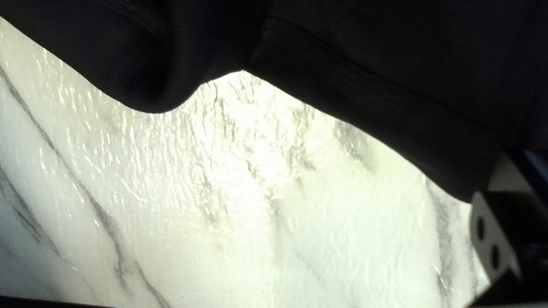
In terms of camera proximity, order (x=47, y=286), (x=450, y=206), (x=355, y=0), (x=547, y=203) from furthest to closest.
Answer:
(x=47, y=286), (x=450, y=206), (x=355, y=0), (x=547, y=203)

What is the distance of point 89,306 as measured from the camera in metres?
0.360

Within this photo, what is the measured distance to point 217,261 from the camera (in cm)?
31.2

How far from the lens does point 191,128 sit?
27.6cm

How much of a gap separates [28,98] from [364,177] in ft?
0.589

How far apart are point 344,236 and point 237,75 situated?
0.098 metres

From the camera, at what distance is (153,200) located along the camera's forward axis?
0.304 metres

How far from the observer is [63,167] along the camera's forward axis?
0.310 meters

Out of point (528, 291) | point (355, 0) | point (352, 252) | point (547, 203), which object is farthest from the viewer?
point (352, 252)

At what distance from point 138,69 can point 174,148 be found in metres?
0.068

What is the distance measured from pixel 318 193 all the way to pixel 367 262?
0.048 m

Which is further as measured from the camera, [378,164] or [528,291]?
[378,164]

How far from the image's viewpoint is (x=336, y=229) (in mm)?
280

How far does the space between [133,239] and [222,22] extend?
0.526 feet

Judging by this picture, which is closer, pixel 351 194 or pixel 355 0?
pixel 355 0

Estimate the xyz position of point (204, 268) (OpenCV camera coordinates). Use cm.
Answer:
(-4.0, 6.7, 31.8)

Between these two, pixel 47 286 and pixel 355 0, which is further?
pixel 47 286

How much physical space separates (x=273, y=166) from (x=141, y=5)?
9.8 centimetres

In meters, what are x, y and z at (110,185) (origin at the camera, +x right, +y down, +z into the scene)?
(-0.090, 0.018, 0.307)

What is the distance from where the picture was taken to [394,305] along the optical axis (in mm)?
293

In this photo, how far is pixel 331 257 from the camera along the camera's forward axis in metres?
0.289

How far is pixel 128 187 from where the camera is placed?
30.4cm

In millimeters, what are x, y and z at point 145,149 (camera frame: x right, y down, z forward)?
(-67, -2, 290)
